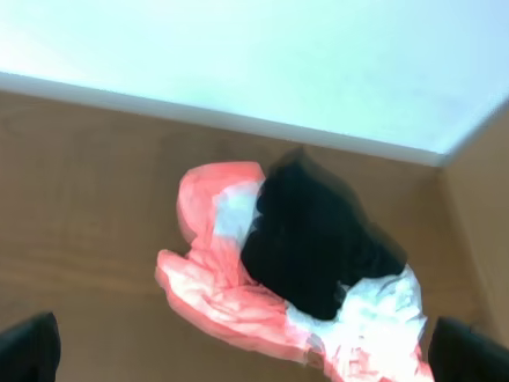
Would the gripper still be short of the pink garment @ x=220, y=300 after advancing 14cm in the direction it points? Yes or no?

yes

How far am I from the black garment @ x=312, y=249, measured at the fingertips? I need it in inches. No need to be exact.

around 16in

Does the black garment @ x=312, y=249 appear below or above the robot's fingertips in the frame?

above

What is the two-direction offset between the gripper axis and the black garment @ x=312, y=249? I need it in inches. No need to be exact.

3in to the right / 7in down

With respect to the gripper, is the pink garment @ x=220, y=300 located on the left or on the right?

left

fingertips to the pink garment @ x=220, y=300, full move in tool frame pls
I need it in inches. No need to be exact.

1in to the left / 9in down / 12in forward

